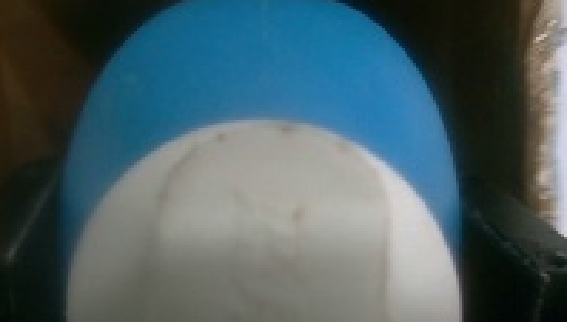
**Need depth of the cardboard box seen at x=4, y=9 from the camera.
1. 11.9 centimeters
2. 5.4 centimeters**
1

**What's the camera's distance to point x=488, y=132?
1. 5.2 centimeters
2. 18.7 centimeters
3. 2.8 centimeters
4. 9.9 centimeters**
4

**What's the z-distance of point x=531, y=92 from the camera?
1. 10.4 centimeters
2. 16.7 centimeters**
1

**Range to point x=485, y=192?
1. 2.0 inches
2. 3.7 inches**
2

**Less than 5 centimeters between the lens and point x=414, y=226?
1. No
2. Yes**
1

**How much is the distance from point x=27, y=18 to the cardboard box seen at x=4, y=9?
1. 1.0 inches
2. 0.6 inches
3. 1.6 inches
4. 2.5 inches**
2

